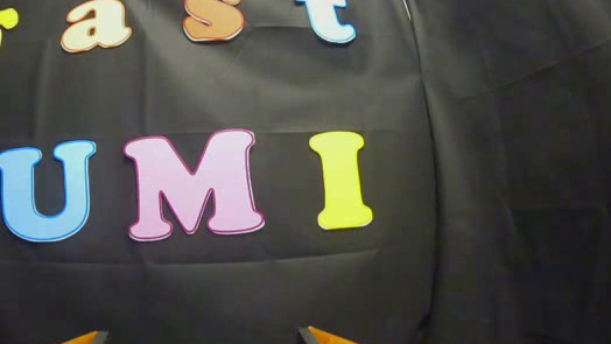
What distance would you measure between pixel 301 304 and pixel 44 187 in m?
0.788

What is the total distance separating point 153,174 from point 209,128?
0.688ft

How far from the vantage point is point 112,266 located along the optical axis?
855 millimetres

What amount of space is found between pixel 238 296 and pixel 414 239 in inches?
20.78

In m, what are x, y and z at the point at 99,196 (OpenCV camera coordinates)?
(-0.531, 0.074, 0.891)

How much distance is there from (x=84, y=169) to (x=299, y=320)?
74.0cm

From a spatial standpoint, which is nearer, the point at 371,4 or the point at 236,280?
the point at 236,280

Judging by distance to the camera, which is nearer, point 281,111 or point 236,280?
point 236,280

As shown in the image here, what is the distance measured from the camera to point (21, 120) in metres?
0.893

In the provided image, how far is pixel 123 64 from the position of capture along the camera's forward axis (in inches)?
40.22

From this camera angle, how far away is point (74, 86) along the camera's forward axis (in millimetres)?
963

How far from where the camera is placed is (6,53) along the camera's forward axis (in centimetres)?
93.3

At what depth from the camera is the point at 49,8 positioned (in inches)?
40.28

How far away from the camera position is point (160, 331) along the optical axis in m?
0.846

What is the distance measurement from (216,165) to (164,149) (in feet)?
0.482

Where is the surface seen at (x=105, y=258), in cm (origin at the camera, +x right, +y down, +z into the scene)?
(-50.0, 25.8, 85.5)

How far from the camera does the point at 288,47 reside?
3.830 feet

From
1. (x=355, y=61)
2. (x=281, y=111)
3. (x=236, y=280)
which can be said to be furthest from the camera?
(x=355, y=61)

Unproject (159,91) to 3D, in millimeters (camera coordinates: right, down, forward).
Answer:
(-410, -270, 1017)

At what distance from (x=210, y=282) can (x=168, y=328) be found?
0.586 feet

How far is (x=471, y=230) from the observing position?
3.441 feet

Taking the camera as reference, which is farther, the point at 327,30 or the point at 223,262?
the point at 327,30

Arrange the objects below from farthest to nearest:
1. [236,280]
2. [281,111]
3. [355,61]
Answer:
[355,61] → [281,111] → [236,280]
